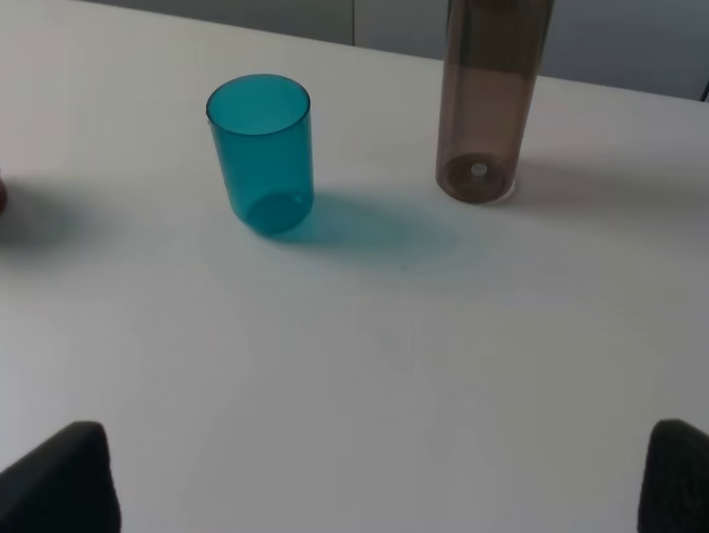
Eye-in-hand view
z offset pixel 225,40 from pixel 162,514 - 310 mm
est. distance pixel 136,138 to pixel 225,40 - 162 mm
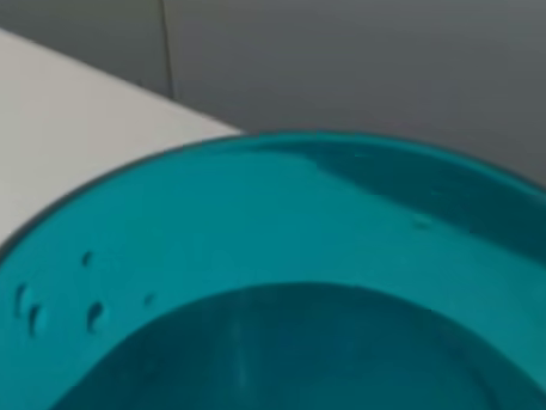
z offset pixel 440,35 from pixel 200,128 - 71 mm
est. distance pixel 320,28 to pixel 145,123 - 159 mm
